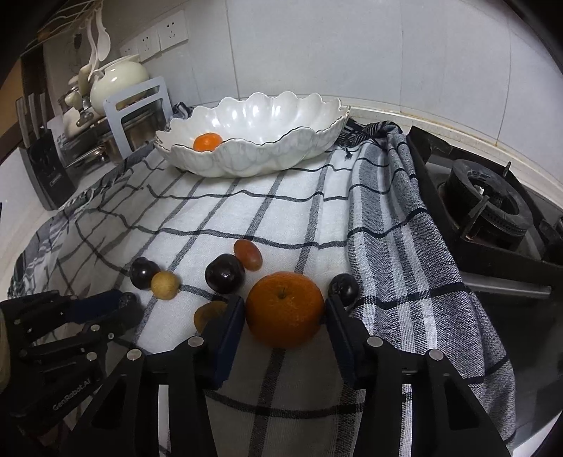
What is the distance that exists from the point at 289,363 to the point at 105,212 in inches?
13.48

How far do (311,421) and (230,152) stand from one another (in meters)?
0.218

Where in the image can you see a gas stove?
(489,211)

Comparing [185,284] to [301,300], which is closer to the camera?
[301,300]

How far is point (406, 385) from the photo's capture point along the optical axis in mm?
89

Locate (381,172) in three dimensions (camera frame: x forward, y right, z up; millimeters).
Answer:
(238, 120, 85)

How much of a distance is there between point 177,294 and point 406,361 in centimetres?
16.0

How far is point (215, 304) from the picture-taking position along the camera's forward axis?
12.9 centimetres

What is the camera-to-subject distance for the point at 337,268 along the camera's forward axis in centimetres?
16.1

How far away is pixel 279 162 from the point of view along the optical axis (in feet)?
0.724

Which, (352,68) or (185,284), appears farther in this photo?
(352,68)

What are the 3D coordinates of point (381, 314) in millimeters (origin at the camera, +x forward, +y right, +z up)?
(122, 61, -46)

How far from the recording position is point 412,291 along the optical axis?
12.6cm

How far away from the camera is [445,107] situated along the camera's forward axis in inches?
11.00

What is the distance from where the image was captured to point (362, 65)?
0.933 ft

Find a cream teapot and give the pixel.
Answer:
(118, 79)

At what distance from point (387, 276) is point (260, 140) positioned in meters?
0.292

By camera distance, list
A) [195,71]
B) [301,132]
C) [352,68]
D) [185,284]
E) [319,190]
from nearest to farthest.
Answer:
[185,284] < [301,132] < [319,190] < [352,68] < [195,71]

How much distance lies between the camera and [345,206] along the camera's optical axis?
0.210m
